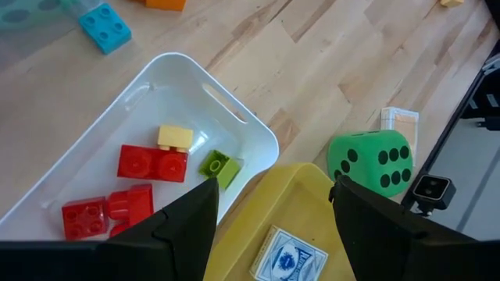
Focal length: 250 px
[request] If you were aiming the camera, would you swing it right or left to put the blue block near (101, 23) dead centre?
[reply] left
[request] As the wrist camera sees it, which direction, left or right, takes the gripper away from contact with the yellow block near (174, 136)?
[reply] right
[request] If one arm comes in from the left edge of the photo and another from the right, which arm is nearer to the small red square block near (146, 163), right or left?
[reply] left
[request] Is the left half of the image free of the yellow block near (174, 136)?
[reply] no
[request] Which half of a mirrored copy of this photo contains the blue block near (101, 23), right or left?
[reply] right
